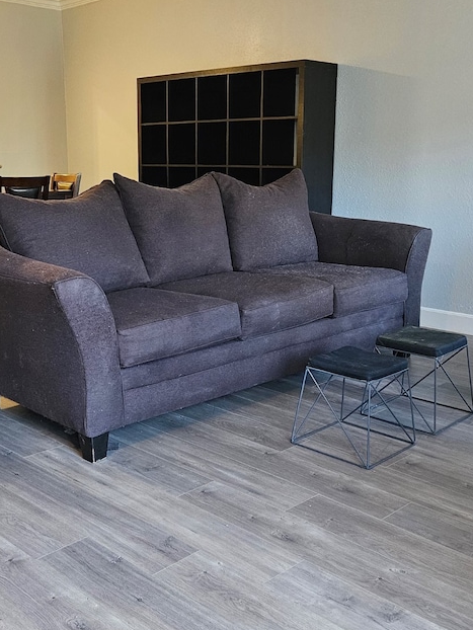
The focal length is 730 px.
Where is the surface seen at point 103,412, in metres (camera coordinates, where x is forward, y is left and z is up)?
(2.77, 0.50, -0.37)

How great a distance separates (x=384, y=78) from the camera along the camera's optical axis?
5.02 m

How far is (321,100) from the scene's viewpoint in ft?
16.9

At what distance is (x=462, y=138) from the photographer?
15.5 feet

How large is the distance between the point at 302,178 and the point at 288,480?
246 centimetres

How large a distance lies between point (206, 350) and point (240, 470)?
625 mm

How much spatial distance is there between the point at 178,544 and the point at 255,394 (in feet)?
4.80

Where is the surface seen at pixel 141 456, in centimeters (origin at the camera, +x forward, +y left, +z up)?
(286, 37, -55)

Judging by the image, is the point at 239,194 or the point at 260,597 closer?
the point at 260,597

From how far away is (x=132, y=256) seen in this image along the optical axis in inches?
140

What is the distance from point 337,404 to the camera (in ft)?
11.4

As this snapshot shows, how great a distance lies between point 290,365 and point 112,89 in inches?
172

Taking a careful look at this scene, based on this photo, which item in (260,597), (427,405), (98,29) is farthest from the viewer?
(98,29)

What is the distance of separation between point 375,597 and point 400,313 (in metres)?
2.40

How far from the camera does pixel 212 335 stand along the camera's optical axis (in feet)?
10.3

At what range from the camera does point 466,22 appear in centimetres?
460

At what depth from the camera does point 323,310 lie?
3666 mm

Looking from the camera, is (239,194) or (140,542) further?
(239,194)

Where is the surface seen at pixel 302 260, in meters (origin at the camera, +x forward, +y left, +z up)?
(4.39, -0.39, 0.32)

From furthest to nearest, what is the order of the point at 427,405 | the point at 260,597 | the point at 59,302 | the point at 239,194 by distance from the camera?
the point at 239,194 → the point at 427,405 → the point at 59,302 → the point at 260,597

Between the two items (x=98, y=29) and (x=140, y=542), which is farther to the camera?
(x=98, y=29)

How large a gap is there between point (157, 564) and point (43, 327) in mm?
1083

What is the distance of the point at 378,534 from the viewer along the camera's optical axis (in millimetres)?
2285
